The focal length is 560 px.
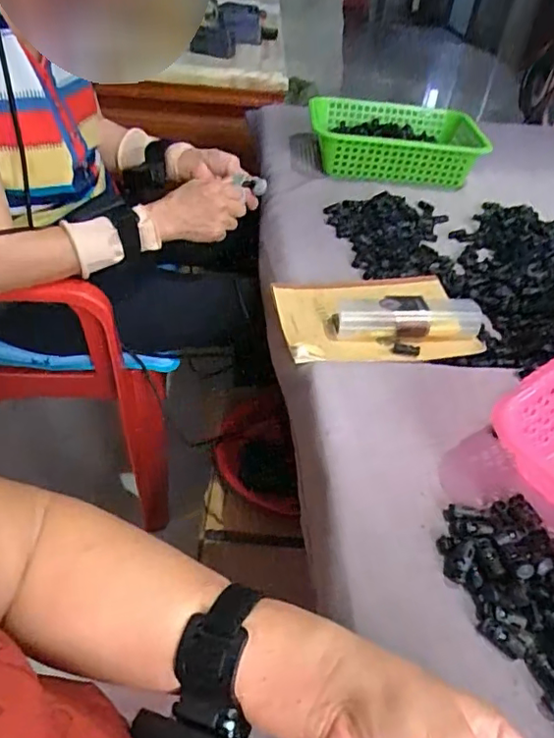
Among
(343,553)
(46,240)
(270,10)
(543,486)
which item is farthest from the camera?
(270,10)

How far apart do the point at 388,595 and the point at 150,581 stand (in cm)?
16.7

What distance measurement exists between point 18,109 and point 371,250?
17.78 inches

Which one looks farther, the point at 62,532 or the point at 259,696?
the point at 62,532

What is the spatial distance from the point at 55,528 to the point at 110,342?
0.459 meters

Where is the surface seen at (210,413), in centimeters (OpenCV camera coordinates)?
(-10.6, 7.1, 88.9)

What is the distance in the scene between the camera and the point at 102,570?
0.314m

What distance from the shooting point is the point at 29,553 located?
30.6 centimetres

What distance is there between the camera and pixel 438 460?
473 millimetres

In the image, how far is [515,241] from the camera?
0.799 meters

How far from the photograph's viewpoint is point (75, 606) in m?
0.300

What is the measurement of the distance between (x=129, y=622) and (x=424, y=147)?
83.3 cm

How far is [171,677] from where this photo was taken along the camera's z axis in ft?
1.014

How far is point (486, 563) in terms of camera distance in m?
0.382

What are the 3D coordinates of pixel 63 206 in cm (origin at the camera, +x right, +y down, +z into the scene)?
(-28.0, -21.3, 72.9)

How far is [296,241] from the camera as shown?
0.793 m

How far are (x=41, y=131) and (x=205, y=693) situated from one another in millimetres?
622

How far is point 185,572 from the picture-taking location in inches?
12.85

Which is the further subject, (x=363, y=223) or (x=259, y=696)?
(x=363, y=223)

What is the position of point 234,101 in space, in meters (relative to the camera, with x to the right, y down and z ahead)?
(-0.128, -0.800, 1.663)

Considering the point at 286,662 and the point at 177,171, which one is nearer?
the point at 286,662

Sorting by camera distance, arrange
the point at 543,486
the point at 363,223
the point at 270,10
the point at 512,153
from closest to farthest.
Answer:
the point at 543,486
the point at 363,223
the point at 512,153
the point at 270,10

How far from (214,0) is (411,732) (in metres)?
2.335
